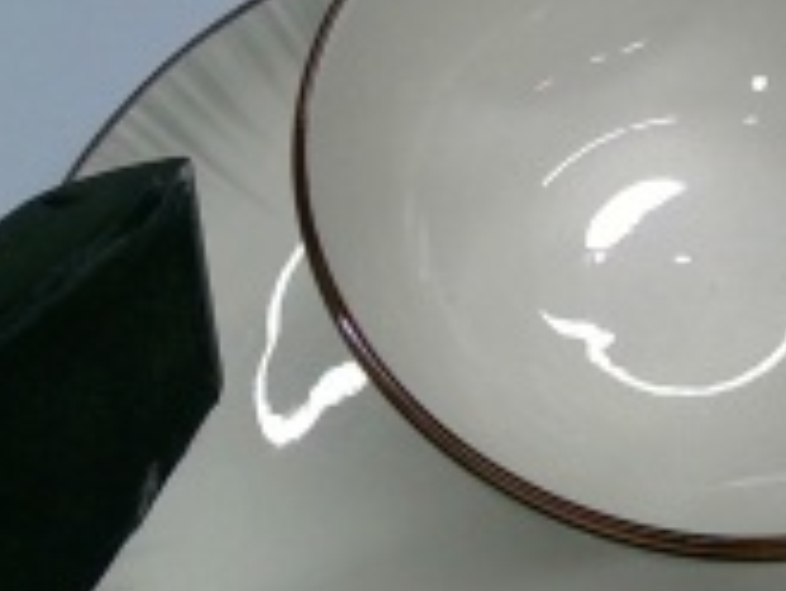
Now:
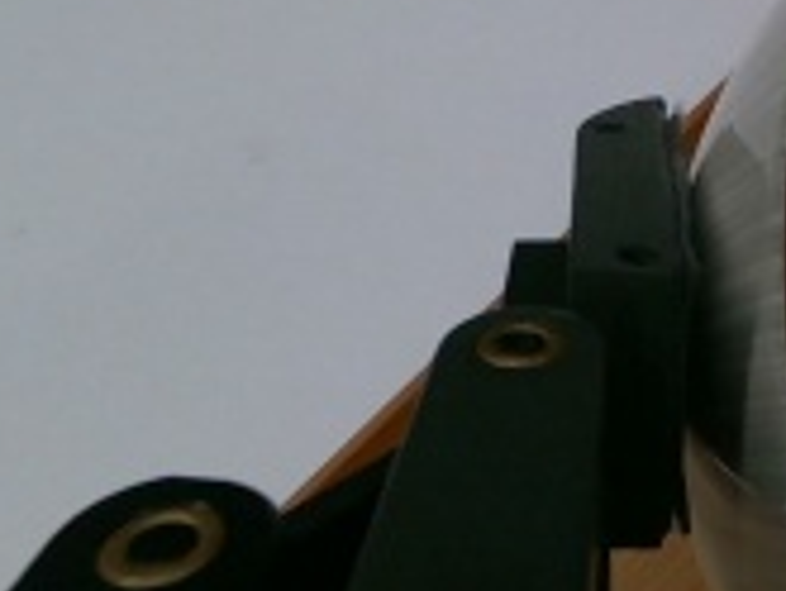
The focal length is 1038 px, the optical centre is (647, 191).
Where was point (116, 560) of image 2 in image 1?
on the gripper
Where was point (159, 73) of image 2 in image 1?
out of view
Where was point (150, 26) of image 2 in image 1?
out of view
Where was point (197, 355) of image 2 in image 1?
out of view
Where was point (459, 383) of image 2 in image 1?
on the gripper
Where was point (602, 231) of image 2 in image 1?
on the gripper
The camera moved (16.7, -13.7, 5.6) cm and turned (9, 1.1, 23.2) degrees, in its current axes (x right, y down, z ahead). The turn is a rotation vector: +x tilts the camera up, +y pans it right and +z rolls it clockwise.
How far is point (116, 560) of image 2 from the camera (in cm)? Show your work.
Match in image 1: it moves with the camera, so can't triangulate
Estimated depth ≈ 5.8 cm
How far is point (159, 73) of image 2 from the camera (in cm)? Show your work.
Match in image 1: out of view, so can't triangulate
Estimated depth ≈ 28.4 cm
